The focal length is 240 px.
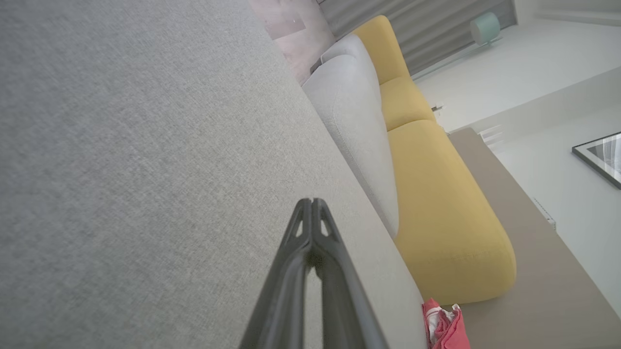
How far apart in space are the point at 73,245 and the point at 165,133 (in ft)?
0.260

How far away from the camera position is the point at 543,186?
141.7 cm

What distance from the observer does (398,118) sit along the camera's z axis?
179.9 cm

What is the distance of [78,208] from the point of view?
105 millimetres

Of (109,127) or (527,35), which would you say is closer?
(109,127)

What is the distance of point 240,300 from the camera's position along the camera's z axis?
15.7 cm

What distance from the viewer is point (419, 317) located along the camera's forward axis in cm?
51.5

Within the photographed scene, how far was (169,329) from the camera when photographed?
120mm

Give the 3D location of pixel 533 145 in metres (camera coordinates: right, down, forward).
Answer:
(1.646, -0.218, 1.697)

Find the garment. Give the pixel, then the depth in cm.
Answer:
[444, 327], 52.3 cm

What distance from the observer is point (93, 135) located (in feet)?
0.391

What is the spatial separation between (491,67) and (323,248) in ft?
10.371

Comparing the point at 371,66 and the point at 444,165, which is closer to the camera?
the point at 444,165

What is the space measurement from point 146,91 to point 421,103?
2.029 metres

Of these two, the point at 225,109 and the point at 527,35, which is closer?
the point at 225,109

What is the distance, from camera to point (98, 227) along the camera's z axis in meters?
0.109

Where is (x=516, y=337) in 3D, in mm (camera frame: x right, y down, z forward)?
(702, 556, 741)

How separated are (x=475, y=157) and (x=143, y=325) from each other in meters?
1.835
